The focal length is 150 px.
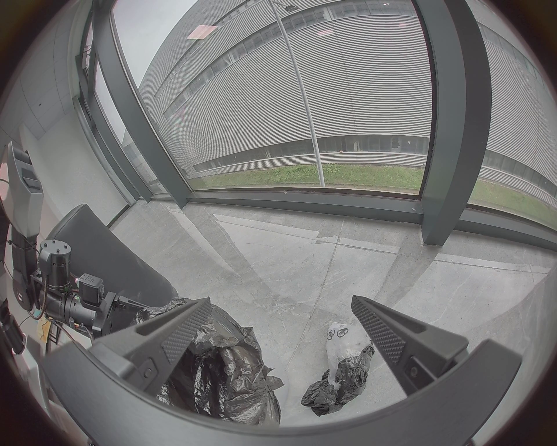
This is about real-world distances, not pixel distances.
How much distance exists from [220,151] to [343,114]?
0.535 metres

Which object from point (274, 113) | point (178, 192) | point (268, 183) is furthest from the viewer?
point (178, 192)

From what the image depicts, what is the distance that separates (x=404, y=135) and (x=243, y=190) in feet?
2.267

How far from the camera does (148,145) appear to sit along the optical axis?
0.702 metres

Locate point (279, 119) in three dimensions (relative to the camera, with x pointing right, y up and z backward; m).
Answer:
(0.006, 0.335, -0.424)

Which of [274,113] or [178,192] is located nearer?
[274,113]

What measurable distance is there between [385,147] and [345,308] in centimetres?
42.7

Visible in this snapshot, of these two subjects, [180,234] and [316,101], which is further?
[180,234]

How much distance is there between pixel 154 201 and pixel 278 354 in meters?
2.099

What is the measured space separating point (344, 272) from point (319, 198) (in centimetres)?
26.6

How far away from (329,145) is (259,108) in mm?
260

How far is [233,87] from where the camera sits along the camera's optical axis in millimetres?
386

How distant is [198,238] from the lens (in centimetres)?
65.4

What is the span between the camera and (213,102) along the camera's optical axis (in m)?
0.456

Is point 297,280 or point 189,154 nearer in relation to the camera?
point 297,280

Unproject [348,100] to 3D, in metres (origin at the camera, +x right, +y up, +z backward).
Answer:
(0.186, 0.320, -0.301)

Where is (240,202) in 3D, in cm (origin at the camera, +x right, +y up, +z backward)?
(-18.4, 10.2, -71.8)

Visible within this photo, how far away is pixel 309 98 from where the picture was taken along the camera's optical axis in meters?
0.340

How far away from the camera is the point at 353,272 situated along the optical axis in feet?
1.090

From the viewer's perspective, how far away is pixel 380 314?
62 millimetres

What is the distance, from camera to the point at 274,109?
40.4 centimetres

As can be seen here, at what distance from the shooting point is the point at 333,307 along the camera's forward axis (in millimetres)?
296

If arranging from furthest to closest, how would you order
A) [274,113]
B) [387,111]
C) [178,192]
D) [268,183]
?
[178,192] → [268,183] → [274,113] → [387,111]
